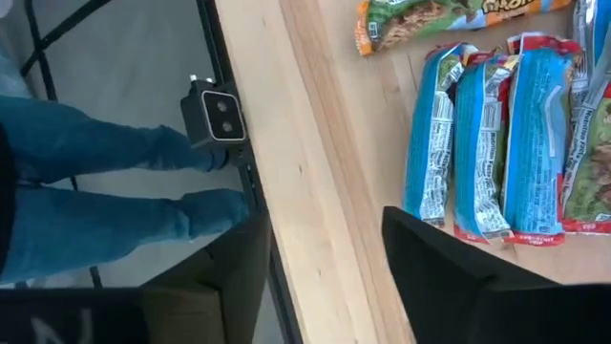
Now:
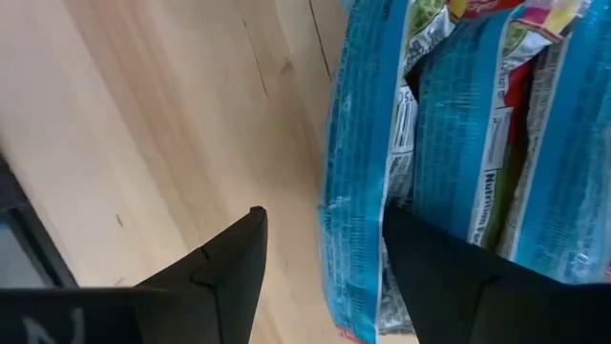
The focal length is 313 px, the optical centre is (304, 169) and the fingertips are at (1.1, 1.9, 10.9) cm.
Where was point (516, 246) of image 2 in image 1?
[508, 164]
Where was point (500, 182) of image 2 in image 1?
[500, 137]
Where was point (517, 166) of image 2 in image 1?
[507, 128]
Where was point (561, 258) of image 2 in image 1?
[529, 167]
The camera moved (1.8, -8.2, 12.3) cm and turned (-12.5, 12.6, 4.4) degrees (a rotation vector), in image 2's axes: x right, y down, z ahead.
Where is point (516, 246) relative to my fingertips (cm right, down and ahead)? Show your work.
In image 1: (508, 164)
Lens distortion: small
Corrected for the turn = (508, 164) rotated by (12.5, -12.6, -4.4) degrees = (422, 86)
Disparity in y = 86 - 246 = -160 px
Pixels from centre = 86 - 169 = -83 px
Depth = (focal length × move down - pixels from centre × move ahead) / disparity = (313 × (-8.2) - (-83) × 12.3) / (-160) = (-2566.6 - (-1020.9)) / (-160) = -1545.7 / (-160) = 9.7 cm
Right of the camera = (x - centre x) × depth / focal length = (516 - 304) × 9.7 / 313 = 6.6 cm
Down from the camera = (y - centre y) × depth / focal length = (246 - 169) × 9.7 / 313 = 2.4 cm
From the fingertips = (right, down, depth) - fingertips = (6.6, 2.4, 9.7) - (1.1, 1.9, 10.9) = (5.5, 0.5, -1.2) cm
Would the fingertips close on that exact spot? no
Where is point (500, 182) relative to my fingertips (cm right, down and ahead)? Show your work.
In image 1: (500, 137)
Lens distortion: small
Corrected for the turn = (500, 137) rotated by (12.5, -12.6, -4.4) degrees = (416, 60)
Disparity in y = 60 - 182 = -122 px
Pixels from centre = 60 - 169 = -109 px
Depth = (focal length × move down - pixels from centre × move ahead) / disparity = (313 × (-8.2) - (-109) × 12.3) / (-122) = (-2566.6 - (-1340.7)) / (-122) = -1225.9 / (-122) = 10.0 cm
Right of the camera = (x - centre x) × depth / focal length = (500 - 304) × 10.0 / 313 = 6.3 cm
Down from the camera = (y - centre y) × depth / focal length = (182 - 169) × 10.0 / 313 = 0.4 cm
From the fingertips = (right, down, depth) - fingertips = (6.3, 0.4, 10.0) - (1.1, 1.9, 10.9) = (5.2, -1.5, -0.9) cm
Would the fingertips close on that exact spot? no
